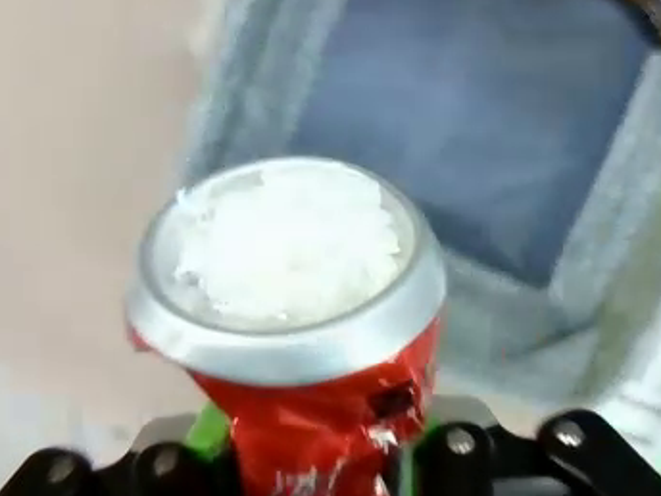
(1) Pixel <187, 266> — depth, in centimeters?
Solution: about 10.5 cm
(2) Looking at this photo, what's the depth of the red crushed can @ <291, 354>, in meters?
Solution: about 0.096 m
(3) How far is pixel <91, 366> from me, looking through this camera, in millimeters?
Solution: about 400 mm
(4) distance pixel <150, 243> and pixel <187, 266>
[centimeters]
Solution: about 0.8 cm
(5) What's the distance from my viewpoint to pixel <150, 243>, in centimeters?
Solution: about 10.8 cm
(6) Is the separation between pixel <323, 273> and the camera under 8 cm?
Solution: no
